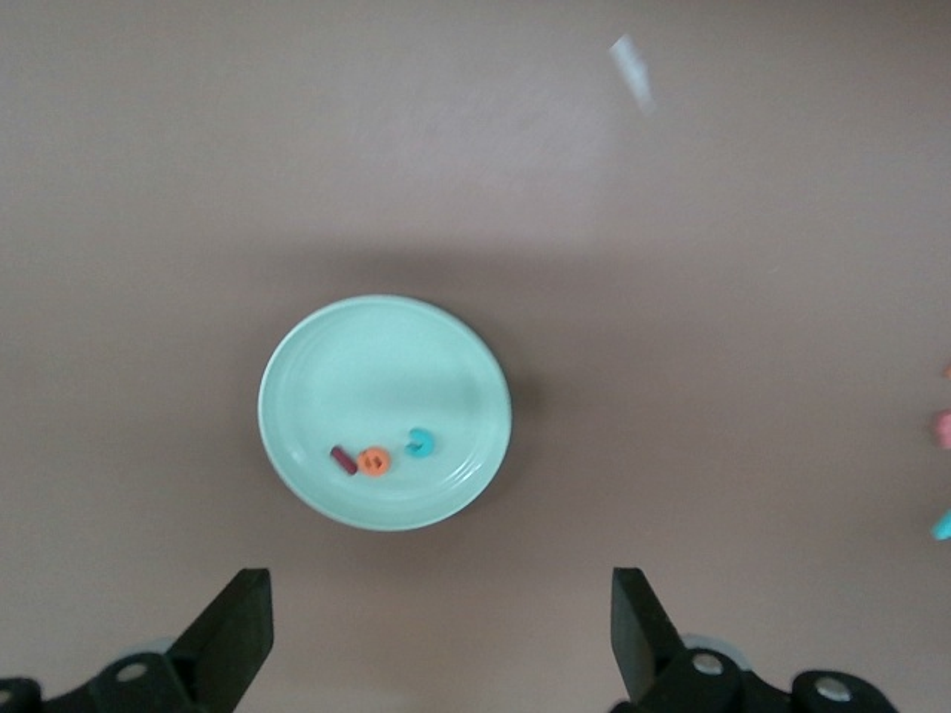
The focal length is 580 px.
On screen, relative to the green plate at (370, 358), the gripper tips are lower.
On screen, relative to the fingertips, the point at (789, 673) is lower.
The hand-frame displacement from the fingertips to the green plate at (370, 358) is 0.08 metres to the left, 0.04 metres up and 0.30 metres forward.
